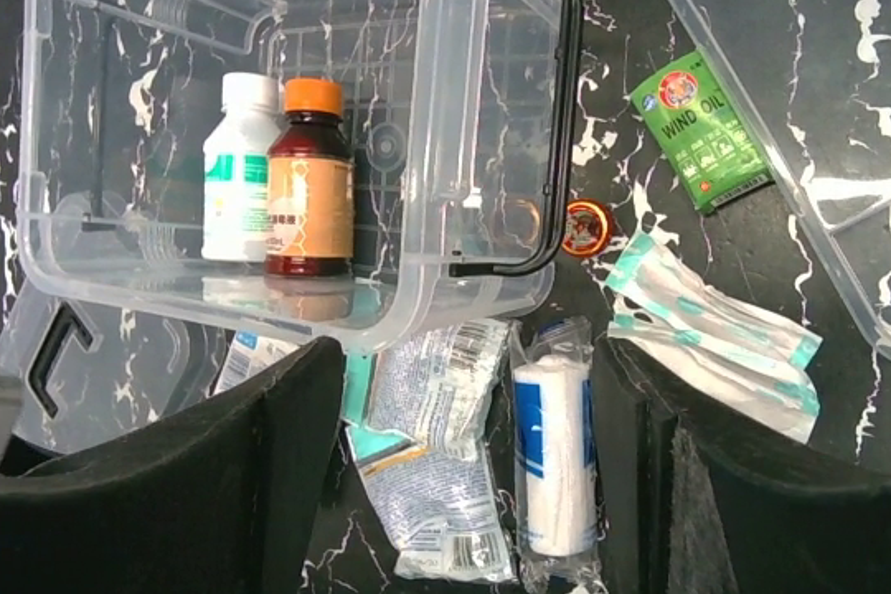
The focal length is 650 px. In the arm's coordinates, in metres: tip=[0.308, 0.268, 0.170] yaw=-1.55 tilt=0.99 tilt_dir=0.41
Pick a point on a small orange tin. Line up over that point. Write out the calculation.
Small orange tin: pixel (586, 225)
Spot straight below the gripper: (643, 317)
Offset right in the picture ≈ -0.025 m
Offset up in the picture ≈ 0.041 m
Picture right, in the arm's axes = (cos(yaw), sin(yaw)) = (cos(-1.55), sin(-1.55)) = (0.021, -1.000)
Picture up, in the arm's axes = (-sin(yaw), cos(yaw)) = (1.000, 0.021)
Move = offset right × picture right + offset up × picture up = -0.025 × (0.021, -1.000) + 0.041 × (1.000, 0.021) = (0.040, 0.026) m
Goal = tip + move = (0.308, 0.268) + (0.040, 0.026) = (0.348, 0.294) m
Distance to move = √(0.040² + 0.026²) = 0.048 m
Lined up already (within 0.02 m)? 0.048 ≥ 0.02, so no
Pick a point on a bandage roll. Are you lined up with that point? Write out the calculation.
Bandage roll: pixel (553, 444)
Spot straight below the gripper: (643, 317)
Offset right in the picture ≈ -0.031 m
Offset up in the picture ≈ -0.053 m
Picture right, in the arm's axes = (cos(yaw), sin(yaw)) = (cos(-1.55), sin(-1.55)) = (0.021, -1.000)
Picture up, in the arm's axes = (-sin(yaw), cos(yaw)) = (1.000, 0.021)
Move = offset right × picture right + offset up × picture up = -0.031 × (0.021, -1.000) + (-0.053) × (1.000, 0.021) = (-0.054, 0.030) m
Goal = tip + move = (0.308, 0.268) + (-0.054, 0.030) = (0.254, 0.298) m
Distance to move = √((-0.054)² + 0.030²) = 0.062 m
Lined up (within 0.02 m)? 0.062 ≥ 0.02, so no
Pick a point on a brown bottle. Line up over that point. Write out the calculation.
Brown bottle: pixel (311, 179)
Spot straight below the gripper: (643, 317)
Offset right in the picture ≈ -0.152 m
Offset up in the picture ≈ 0.064 m
Picture right, in the arm's axes = (cos(yaw), sin(yaw)) = (cos(-1.55), sin(-1.55)) = (0.021, -1.000)
Picture up, in the arm's axes = (-sin(yaw), cos(yaw)) = (1.000, 0.021)
Move = offset right × picture right + offset up × picture up = -0.152 × (0.021, -1.000) + 0.064 × (1.000, 0.021) = (0.061, 0.153) m
Goal = tip + move = (0.308, 0.268) + (0.061, 0.153) = (0.369, 0.421) m
Distance to move = √(0.061² + 0.153²) = 0.165 m
Lined up already (within 0.02 m)? 0.165 ≥ 0.02, so no
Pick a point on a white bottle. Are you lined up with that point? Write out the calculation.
White bottle: pixel (240, 170)
Spot straight below the gripper: (643, 317)
Offset right in the picture ≈ -0.198 m
Offset up in the picture ≈ 0.072 m
Picture right, in the arm's axes = (cos(yaw), sin(yaw)) = (cos(-1.55), sin(-1.55)) = (0.021, -1.000)
Picture up, in the arm's axes = (-sin(yaw), cos(yaw)) = (1.000, 0.021)
Move = offset right × picture right + offset up × picture up = -0.198 × (0.021, -1.000) + 0.072 × (1.000, 0.021) = (0.068, 0.200) m
Goal = tip + move = (0.308, 0.268) + (0.068, 0.200) = (0.376, 0.468) m
Distance to move = √(0.068² + 0.200²) = 0.211 m
Lined up (within 0.02 m)? 0.211 ≥ 0.02, so no
